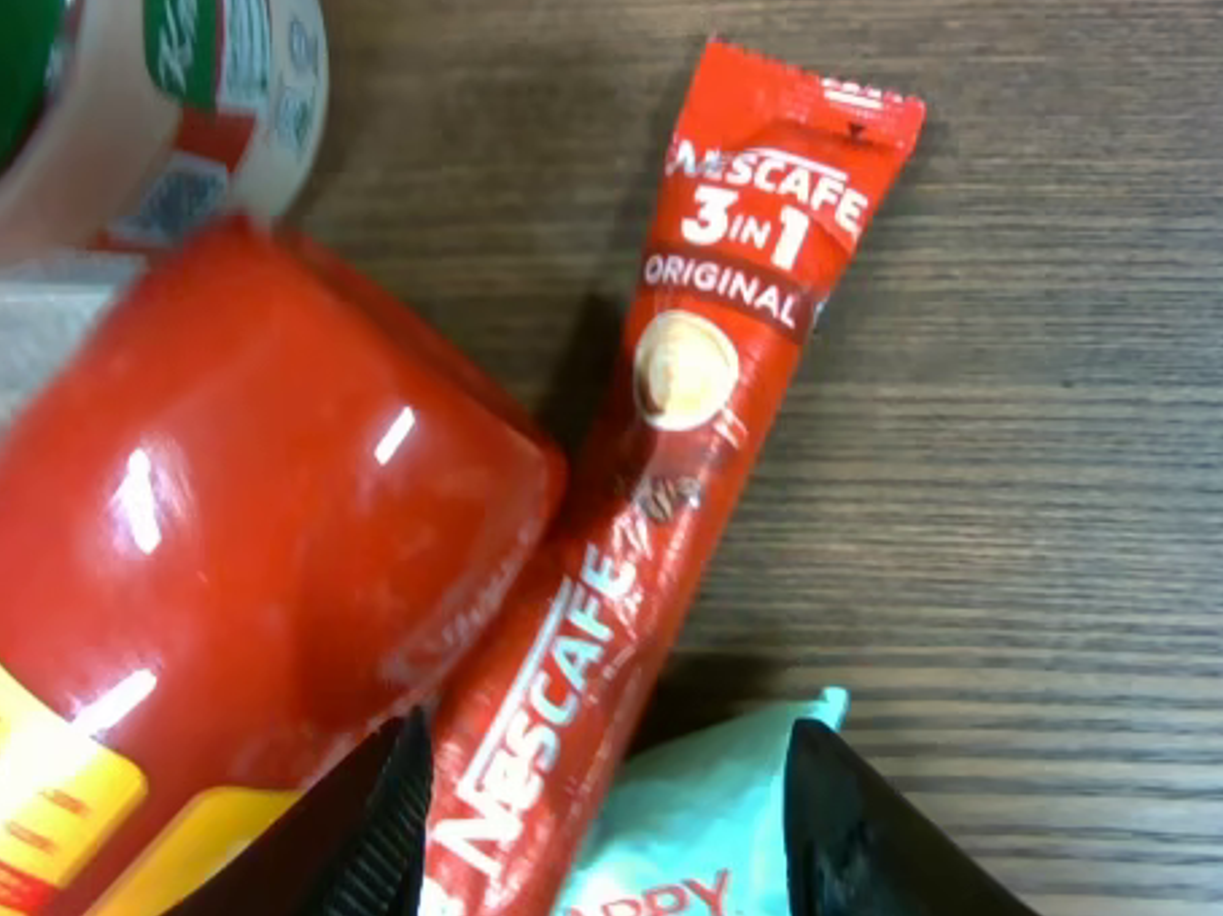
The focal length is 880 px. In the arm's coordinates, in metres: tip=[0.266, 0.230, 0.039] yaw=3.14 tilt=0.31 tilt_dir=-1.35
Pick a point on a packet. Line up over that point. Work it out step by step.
Packet: pixel (790, 146)
Spot straight below the gripper: (619, 665)
Gap right in the image ≈ 0.023 m
Gap up in the image ≈ 0.072 m
Image right, in the arm's axes = (cos(yaw), sin(yaw)) = (cos(3.14), sin(3.14)) = (-1.000, 0.002)
Image up, in the arm's axes = (-sin(yaw), cos(yaw)) = (-0.002, -1.000)
Move = gap right × image right + gap up × image up = 0.023 × (-1.000, 0.002) + 0.072 × (-0.002, -1.000) = (-0.023, -0.072) m
New position = tip + move = (0.266, 0.230) + (-0.023, -0.072) = (0.243, 0.158) m
Distance to move = √((-0.023)² + (-0.072)²) = 0.076 m
Already lined up (within 0.02 m)? 0.076 ≥ 0.02, so no
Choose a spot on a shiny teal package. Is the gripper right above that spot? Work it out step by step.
Shiny teal package: pixel (682, 860)
Spot straight below the gripper: (619, 665)
Gap right in the image ≈ 0.009 m
Gap up in the image ≈ -0.026 m
Image right, in the arm's axes = (cos(yaw), sin(yaw)) = (cos(3.14), sin(3.14)) = (-1.000, 0.002)
Image up, in the arm's axes = (-sin(yaw), cos(yaw)) = (-0.002, -1.000)
Move = gap right × image right + gap up × image up = 0.009 × (-1.000, 0.002) + (-0.026) × (-0.002, -1.000) = (-0.009, 0.026) m
New position = tip + move = (0.266, 0.230) + (-0.009, 0.026) = (0.257, 0.256) m
Distance to move = √((-0.009)² + 0.026²) = 0.028 m
Lined up (within 0.02 m)? 0.028 ≥ 0.02, so no
